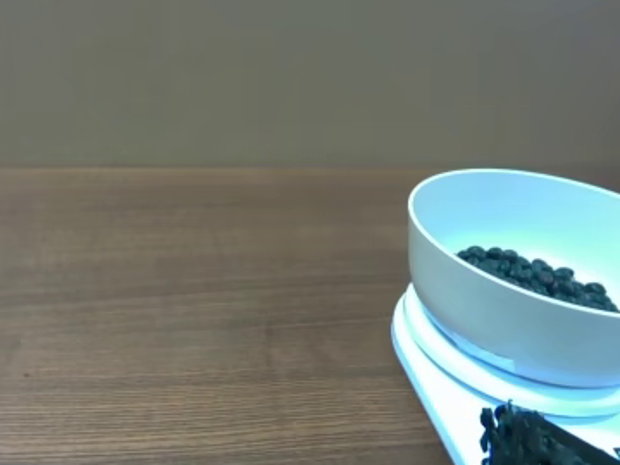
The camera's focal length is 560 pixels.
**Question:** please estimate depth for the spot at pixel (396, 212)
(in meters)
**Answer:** 0.566 m

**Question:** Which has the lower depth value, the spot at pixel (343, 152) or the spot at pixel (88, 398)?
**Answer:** The spot at pixel (88, 398)

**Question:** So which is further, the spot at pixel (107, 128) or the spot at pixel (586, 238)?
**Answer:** The spot at pixel (107, 128)

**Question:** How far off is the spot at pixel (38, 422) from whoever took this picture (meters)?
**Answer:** 0.287 m

